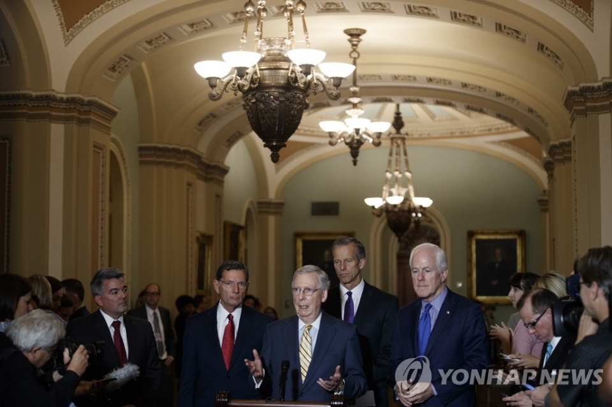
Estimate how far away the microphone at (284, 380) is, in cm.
417.2
